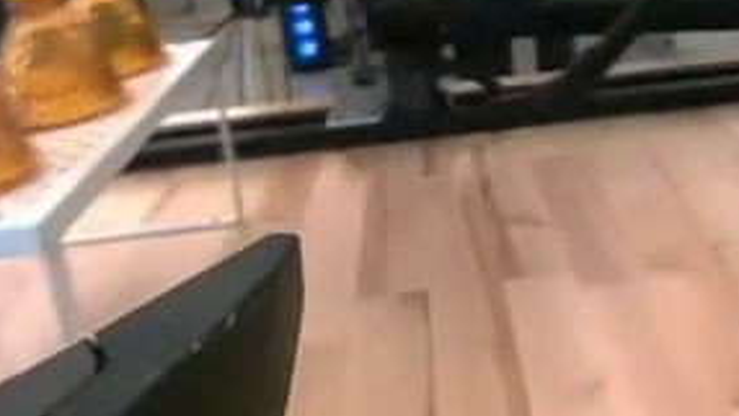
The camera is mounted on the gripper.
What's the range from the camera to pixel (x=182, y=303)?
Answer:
8.7 cm
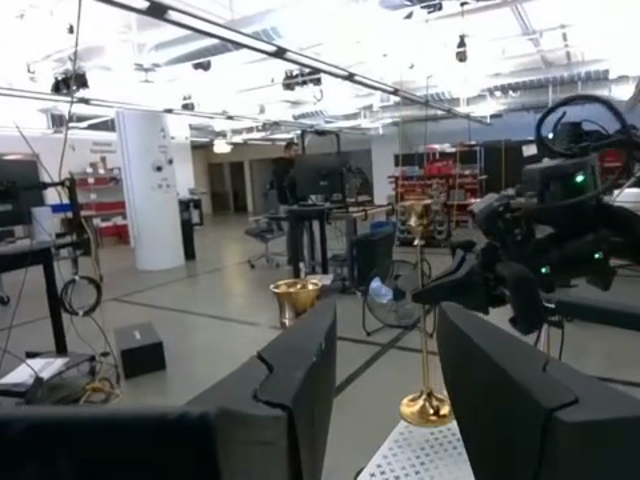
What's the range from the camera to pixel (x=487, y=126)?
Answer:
538.3 cm
